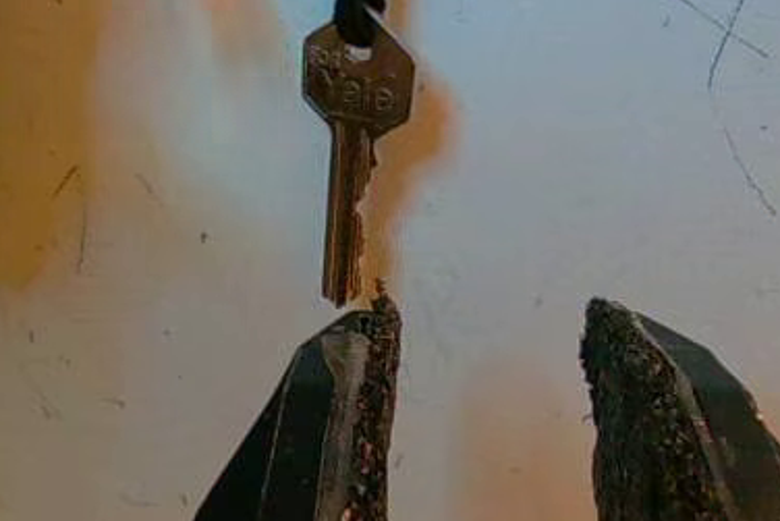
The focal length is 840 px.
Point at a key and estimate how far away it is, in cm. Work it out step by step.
Position in the image: (357, 88)
Opposite edges: (358, 48), (358, 293)
Apparent span = 293 - 48 = 245 px
True span: about 4.6 cm
Distance from the camera = focal length * true span / apparent span = 840 * 4.6 / 245 = 15.8 cm
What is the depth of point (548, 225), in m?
0.149
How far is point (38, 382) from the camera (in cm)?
18.7
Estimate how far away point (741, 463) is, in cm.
7.5
